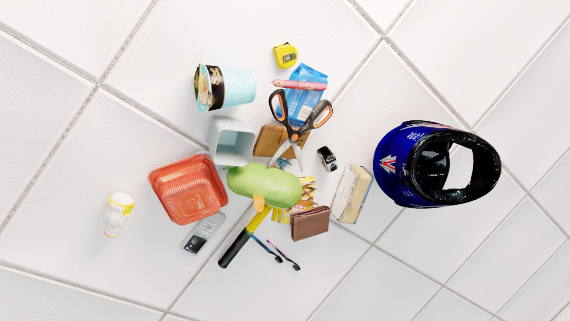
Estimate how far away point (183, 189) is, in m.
0.98
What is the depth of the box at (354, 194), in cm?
121.6
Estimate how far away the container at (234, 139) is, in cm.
98.1
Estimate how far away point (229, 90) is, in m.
0.88
